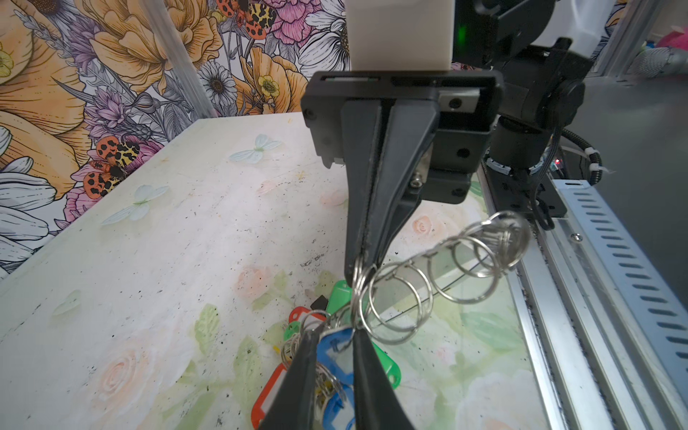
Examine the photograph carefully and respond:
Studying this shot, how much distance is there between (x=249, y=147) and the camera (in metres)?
0.54

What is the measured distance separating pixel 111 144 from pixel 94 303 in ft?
1.29

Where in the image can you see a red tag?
(268,395)

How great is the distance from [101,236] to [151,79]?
426 mm

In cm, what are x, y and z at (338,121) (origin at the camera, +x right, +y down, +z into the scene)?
(0.2, -4.5, 13.8)

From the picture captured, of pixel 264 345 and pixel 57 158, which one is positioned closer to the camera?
pixel 264 345

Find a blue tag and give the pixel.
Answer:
(334, 354)

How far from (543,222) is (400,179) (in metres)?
0.24

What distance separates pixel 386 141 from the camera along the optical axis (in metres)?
0.11

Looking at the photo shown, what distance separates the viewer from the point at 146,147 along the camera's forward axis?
0.62 m

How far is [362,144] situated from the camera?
112 mm

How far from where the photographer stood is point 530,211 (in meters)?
0.29

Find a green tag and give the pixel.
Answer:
(340, 296)

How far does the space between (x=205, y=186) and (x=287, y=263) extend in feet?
0.86

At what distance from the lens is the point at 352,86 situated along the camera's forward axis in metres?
0.13

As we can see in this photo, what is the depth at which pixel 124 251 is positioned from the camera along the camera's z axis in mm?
374

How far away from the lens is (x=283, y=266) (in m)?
0.30

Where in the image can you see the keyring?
(446, 268)

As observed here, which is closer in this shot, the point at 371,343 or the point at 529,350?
the point at 371,343

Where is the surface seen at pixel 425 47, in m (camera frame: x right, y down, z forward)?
(0.043, -0.071, 0.116)

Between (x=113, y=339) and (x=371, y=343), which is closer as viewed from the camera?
(x=371, y=343)
